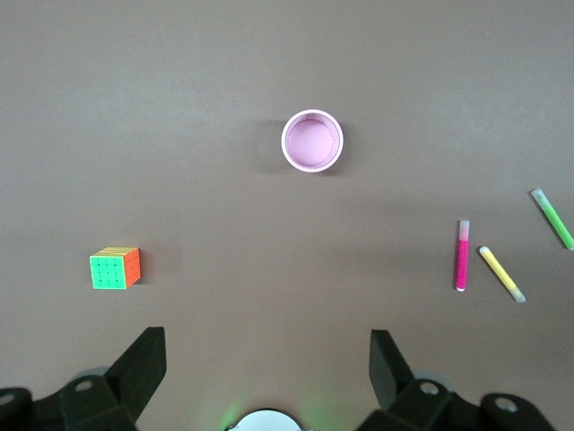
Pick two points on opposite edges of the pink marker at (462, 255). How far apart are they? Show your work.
True span ≈ 13.1 cm
Opposite edges: (460, 291), (465, 220)
Span in pixels = √((465 − 460)² + (291 − 220)²) = 71 px
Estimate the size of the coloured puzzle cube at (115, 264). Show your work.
True span ≈ 7.5 cm
Opposite edges: (115, 247), (115, 288)
Span in pixels = 288 − 247 = 41 px
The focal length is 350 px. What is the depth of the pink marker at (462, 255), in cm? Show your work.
Depth = focal length × true span / span in pixels = 350 × 13.1 / 71 = 64.6 cm
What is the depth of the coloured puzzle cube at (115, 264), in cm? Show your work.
Depth = focal length × true span / span in pixels = 350 × 7.5 / 41 = 64.0 cm
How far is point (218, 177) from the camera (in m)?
0.619
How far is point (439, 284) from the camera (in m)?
0.646
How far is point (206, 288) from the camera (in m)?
0.660
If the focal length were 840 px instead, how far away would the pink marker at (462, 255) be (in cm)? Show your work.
Depth = focal length × true span / span in pixels = 840 × 13.1 / 71 = 155.0 cm
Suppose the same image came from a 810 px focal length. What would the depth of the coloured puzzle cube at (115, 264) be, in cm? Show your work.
Depth = focal length × true span / span in pixels = 810 × 7.5 / 41 = 148.2 cm
